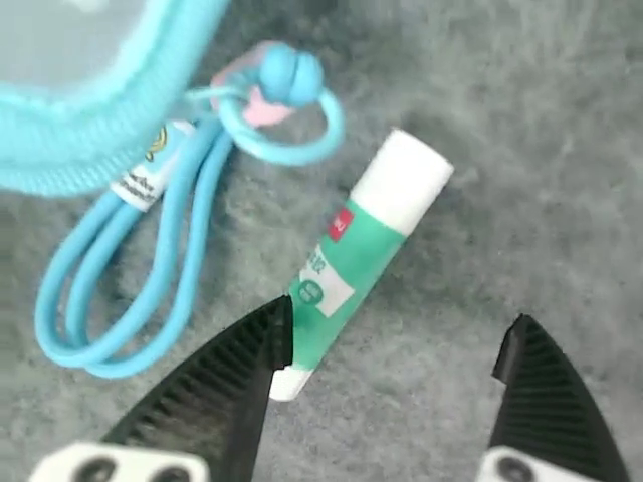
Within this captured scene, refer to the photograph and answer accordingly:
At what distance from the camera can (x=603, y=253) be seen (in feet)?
0.456

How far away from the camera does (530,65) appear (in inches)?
5.05

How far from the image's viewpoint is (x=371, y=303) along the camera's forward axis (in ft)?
0.477

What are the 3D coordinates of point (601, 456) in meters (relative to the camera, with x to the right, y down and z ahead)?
(0.047, 0.037, 0.078)

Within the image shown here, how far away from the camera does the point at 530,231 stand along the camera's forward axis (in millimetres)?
138

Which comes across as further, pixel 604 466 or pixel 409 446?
pixel 409 446

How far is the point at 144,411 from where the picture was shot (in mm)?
86

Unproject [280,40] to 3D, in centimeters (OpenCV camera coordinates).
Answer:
(-1.4, -5.7, 12.9)

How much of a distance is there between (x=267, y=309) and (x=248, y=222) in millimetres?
32

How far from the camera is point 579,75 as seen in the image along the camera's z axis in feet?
0.420

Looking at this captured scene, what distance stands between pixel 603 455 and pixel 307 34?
0.395 ft

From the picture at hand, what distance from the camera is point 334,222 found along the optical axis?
13.1 centimetres

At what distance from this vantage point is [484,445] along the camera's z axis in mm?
155

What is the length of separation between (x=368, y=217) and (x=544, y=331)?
0.176 feet

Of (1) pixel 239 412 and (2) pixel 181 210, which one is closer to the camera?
(1) pixel 239 412

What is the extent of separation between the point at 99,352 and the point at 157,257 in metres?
0.033

